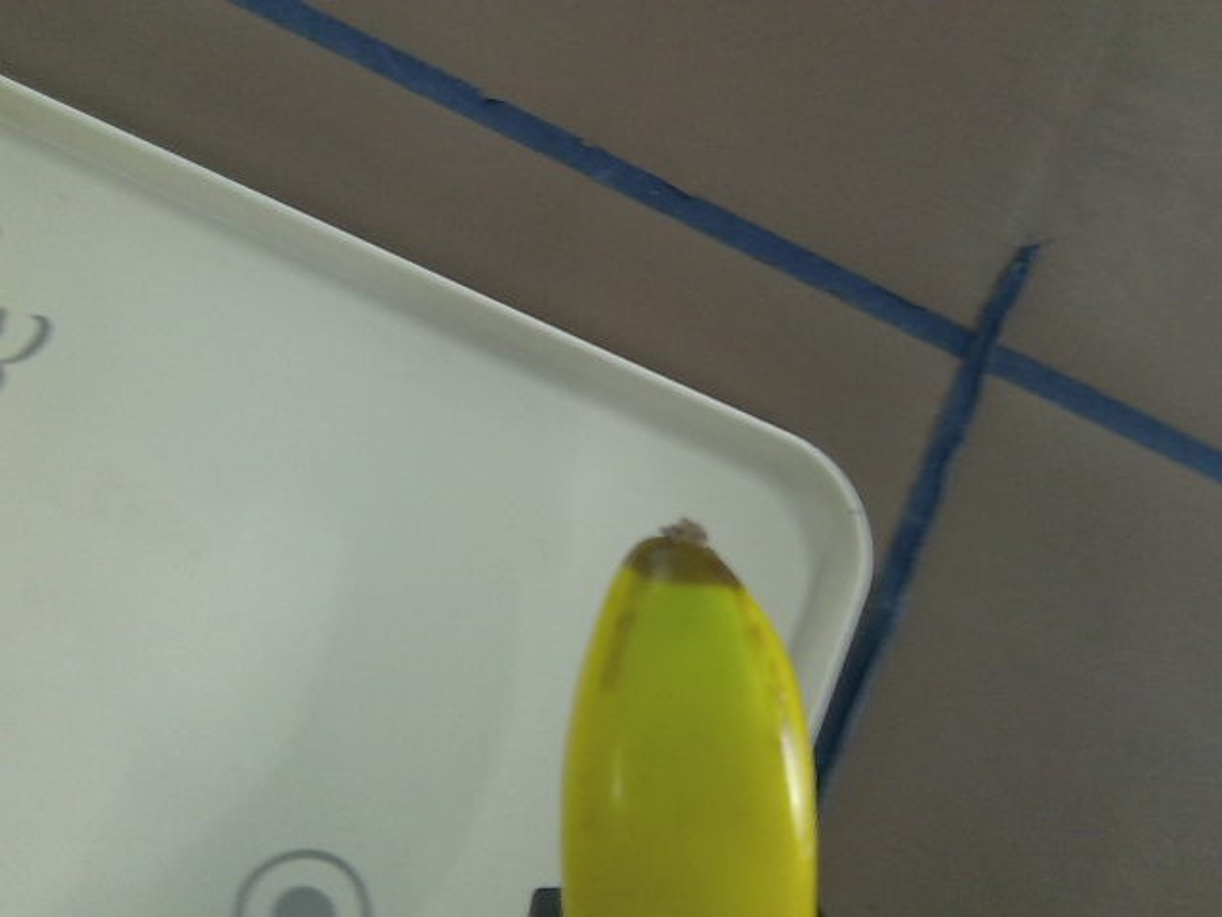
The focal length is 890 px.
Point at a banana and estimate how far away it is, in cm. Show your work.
Position in the image: (690, 765)
Endpoints: (571, 718), (802, 718)
Size in the image = 802 − 571 = 231 px
Real size ≈ 3.4 cm
Depth = focal length × real size / size in the image = 890 × 3.4 / 231 = 13.1 cm
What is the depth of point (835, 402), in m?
0.266
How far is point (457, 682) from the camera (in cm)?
24.6
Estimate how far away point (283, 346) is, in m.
0.251
